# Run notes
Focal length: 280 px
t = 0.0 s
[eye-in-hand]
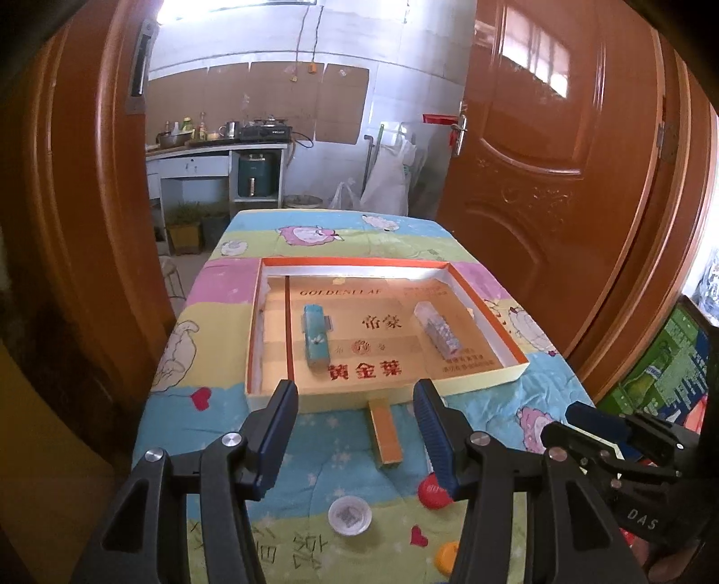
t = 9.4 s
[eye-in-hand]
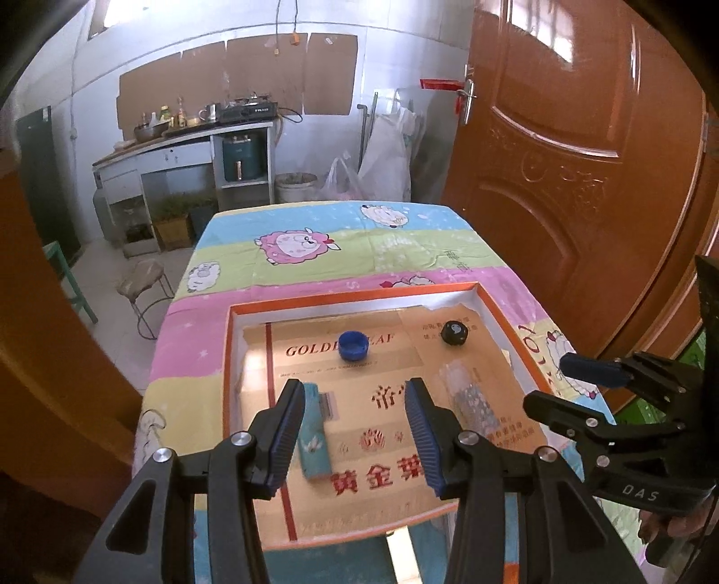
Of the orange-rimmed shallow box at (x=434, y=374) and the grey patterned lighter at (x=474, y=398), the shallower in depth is the grey patterned lighter.
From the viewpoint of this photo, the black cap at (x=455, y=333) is 28.9 centimetres away.
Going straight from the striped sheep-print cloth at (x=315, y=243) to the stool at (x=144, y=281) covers 94.8 centimetres.
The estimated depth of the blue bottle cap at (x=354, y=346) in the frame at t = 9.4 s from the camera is 27.1 centimetres.
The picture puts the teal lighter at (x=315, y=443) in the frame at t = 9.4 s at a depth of 19.5 centimetres.
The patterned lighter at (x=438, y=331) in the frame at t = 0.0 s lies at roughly 31.1 centimetres from the camera.
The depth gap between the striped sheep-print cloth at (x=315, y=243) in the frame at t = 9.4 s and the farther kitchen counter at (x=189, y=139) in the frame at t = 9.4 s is 64.6 centimetres.
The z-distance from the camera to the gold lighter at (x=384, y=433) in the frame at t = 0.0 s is 20.9 centimetres.
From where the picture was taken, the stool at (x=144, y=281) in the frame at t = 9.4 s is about 89.8 centimetres away.
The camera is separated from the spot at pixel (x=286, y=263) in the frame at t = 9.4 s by 38.3 centimetres.
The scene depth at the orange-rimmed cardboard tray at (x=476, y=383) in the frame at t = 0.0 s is 26.3 centimetres.
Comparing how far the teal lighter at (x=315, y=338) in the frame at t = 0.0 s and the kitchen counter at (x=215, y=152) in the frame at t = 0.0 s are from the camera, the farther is the kitchen counter.
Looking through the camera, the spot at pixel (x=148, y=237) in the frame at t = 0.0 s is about 21.4 centimetres away.
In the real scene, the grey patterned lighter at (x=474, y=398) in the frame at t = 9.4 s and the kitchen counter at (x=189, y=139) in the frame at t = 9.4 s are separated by 167.8 centimetres, point to point.
